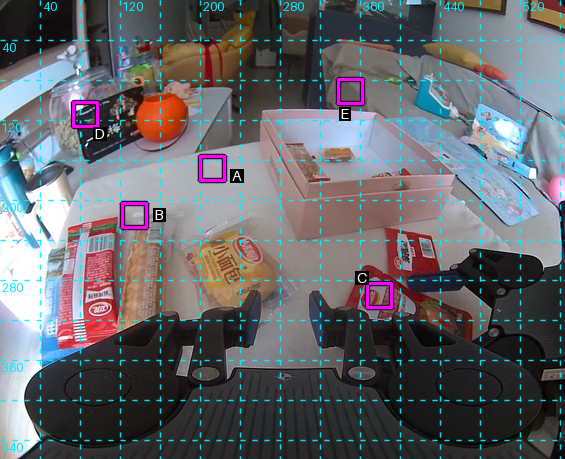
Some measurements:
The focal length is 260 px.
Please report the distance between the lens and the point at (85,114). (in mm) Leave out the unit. 525
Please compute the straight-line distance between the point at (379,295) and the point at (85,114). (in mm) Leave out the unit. 805
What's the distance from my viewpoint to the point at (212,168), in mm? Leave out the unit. 354
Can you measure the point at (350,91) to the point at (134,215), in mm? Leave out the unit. 1403
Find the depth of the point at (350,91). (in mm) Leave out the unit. 1305
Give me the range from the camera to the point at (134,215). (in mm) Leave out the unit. 278
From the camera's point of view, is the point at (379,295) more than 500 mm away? no
